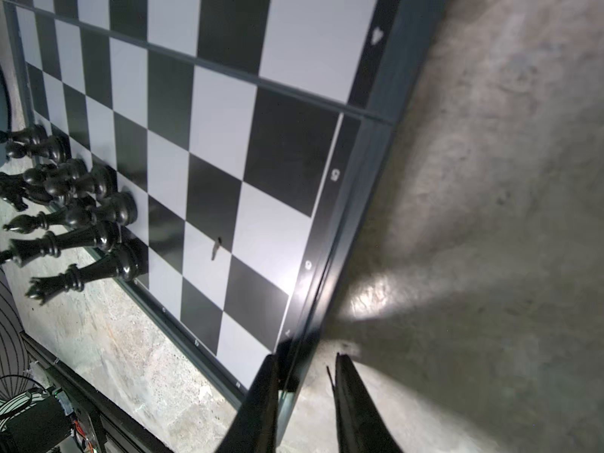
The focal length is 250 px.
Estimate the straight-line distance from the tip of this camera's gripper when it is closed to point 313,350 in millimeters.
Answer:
7

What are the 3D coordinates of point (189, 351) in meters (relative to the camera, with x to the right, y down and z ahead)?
(-0.061, 0.064, 0.142)

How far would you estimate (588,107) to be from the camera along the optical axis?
0.05 meters

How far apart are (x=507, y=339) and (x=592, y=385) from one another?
19 millimetres

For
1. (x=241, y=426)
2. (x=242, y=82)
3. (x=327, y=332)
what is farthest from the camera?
(x=327, y=332)

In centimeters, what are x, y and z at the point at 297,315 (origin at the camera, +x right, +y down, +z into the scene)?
(-0.1, 3.1, 9.5)

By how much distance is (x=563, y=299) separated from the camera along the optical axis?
0.06m

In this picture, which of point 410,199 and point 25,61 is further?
point 25,61

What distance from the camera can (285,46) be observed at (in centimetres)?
7.1

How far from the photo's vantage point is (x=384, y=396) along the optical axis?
0.320 ft

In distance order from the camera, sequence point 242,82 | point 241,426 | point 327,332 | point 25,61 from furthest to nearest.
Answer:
point 25,61
point 327,332
point 242,82
point 241,426

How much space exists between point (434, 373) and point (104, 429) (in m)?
0.45

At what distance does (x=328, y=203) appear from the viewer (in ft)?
0.25

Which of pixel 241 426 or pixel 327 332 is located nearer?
pixel 241 426

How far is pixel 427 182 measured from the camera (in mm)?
72

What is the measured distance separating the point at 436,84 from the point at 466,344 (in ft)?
0.23

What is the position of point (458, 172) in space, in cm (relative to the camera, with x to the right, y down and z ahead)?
(4.2, -1.4, 6.8)

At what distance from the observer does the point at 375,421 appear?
6.3cm

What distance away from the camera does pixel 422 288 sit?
0.264 feet

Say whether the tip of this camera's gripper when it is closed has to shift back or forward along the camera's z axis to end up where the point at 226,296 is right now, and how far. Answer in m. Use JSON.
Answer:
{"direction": "forward", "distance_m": 0.019}

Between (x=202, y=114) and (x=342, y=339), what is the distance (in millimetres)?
98

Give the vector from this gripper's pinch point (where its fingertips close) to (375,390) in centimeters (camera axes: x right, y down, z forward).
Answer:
(2.8, 1.1, 0.4)

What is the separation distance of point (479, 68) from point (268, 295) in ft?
0.30

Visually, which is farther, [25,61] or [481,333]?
[25,61]

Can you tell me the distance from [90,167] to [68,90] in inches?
1.66

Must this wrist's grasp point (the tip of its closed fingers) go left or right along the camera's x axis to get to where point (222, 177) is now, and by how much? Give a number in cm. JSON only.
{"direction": "left", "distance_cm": 3.1}

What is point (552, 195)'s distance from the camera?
0.193 ft
